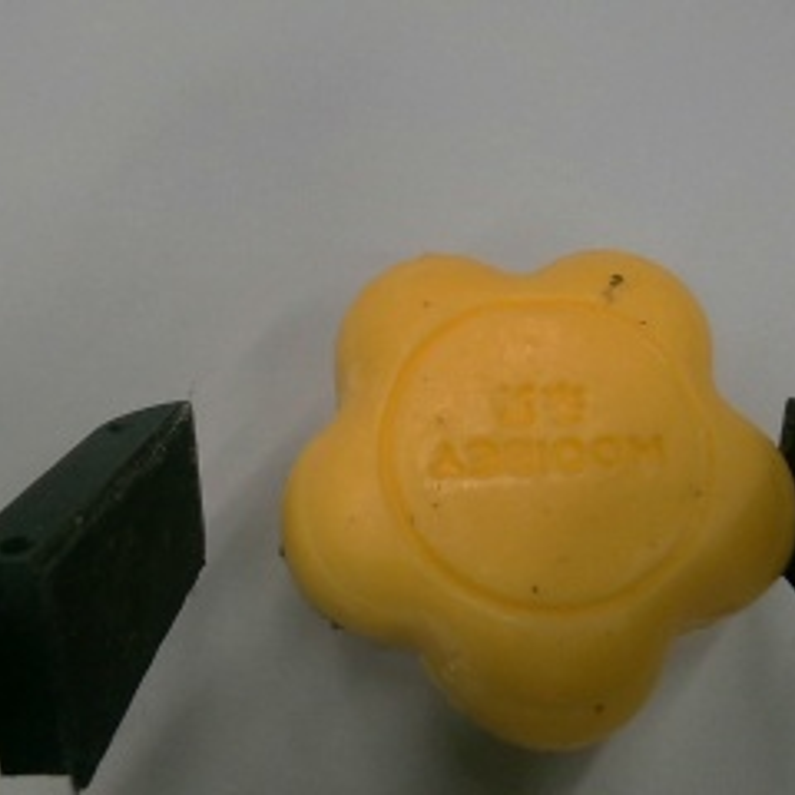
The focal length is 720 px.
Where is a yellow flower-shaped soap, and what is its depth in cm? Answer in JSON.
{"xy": [541, 501], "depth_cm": 8.2}
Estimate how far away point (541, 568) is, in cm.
8.0
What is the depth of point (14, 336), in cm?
12.7
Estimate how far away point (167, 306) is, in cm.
12.9
